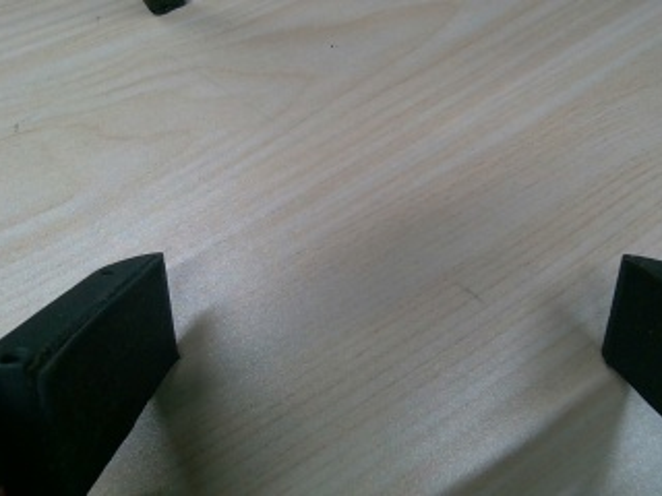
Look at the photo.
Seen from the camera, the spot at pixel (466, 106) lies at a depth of 16 cm.
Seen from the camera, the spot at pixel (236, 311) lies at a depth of 13 cm.
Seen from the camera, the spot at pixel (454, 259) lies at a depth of 14 cm.
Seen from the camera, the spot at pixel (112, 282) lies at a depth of 9 cm.
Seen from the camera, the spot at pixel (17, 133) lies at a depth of 17 cm.
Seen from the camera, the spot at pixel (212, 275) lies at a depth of 14 cm.
